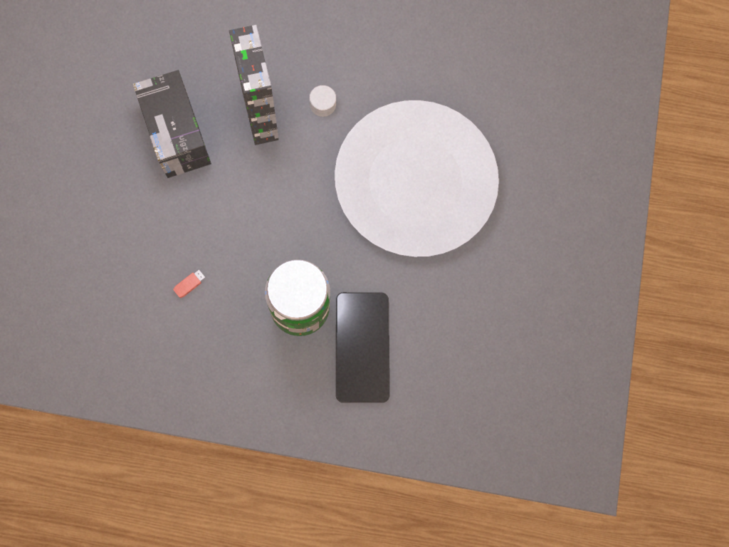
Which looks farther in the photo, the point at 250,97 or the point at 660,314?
the point at 660,314

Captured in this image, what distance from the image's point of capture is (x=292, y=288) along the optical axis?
110.0 centimetres

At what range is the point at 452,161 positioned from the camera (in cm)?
128.7

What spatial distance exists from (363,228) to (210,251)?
0.747 feet

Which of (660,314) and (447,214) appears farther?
(660,314)

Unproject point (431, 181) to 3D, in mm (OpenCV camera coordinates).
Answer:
(102, -138, 1278)

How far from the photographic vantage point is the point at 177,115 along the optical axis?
1.205 metres

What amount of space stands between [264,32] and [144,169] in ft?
0.942

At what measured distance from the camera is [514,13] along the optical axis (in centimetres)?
135.2

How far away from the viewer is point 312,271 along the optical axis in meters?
1.106

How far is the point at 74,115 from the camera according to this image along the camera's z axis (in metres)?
1.279

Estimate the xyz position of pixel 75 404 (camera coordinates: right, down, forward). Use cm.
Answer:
(-40.6, 18.3, 118.5)

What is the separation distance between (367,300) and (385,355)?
0.085 metres

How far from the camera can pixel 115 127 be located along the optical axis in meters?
1.278

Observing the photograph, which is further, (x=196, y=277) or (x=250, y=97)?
(x=196, y=277)

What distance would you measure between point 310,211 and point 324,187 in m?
0.043

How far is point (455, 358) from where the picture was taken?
122.4cm

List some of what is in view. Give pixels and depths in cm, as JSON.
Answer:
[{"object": "box", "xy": [255, 83], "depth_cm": 110.5}, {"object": "plug", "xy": [189, 284], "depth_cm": 122.1}]
